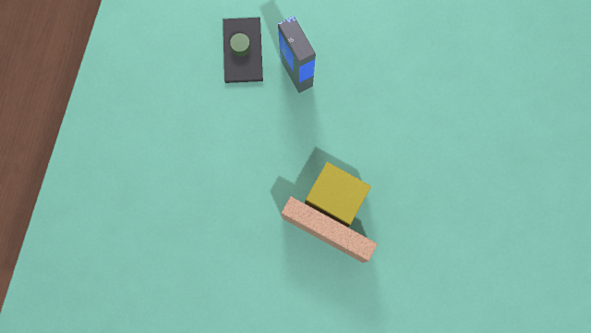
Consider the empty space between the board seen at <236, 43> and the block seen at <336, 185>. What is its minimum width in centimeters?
~13.7 centimeters
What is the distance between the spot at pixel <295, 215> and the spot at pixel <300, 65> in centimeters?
~16.4 centimeters
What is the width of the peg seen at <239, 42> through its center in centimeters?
~2.4 centimeters
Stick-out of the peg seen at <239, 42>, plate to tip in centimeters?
~1.5 centimeters
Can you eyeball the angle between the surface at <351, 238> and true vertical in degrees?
~90 degrees
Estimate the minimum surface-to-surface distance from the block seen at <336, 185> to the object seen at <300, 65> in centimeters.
~10.2 centimeters
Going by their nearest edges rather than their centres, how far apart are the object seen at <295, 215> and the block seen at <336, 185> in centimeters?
~0.5 centimeters
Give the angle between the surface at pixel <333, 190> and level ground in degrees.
~0 degrees
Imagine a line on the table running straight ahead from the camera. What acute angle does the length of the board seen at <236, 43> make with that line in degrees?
~3 degrees
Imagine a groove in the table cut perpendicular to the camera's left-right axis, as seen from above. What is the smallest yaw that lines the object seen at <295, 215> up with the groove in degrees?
~61 degrees
